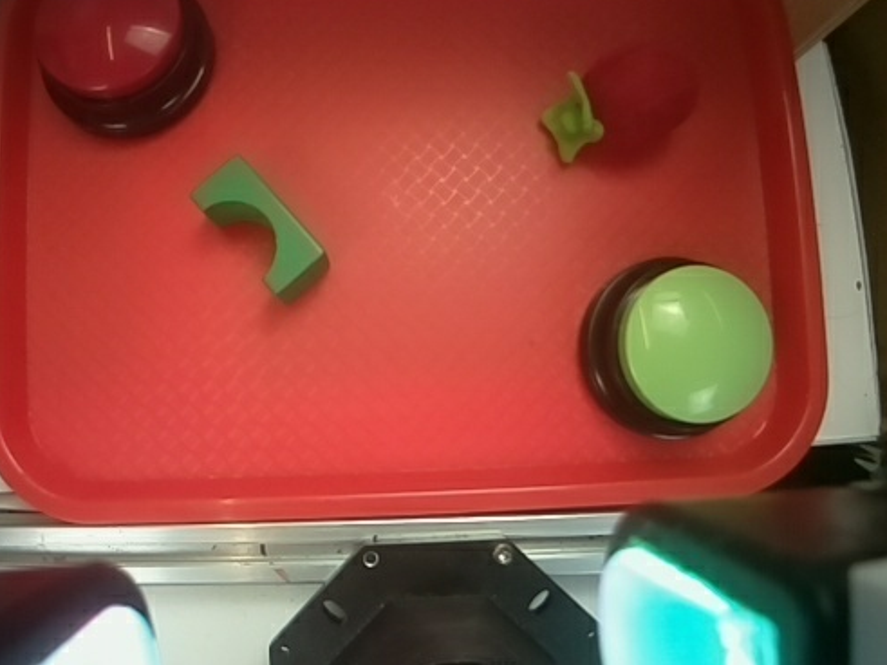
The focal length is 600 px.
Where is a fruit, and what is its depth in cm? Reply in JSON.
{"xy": [633, 96], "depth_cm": 27.3}
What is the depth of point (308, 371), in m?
0.296
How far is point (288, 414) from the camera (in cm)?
29.5
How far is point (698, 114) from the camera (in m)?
0.302
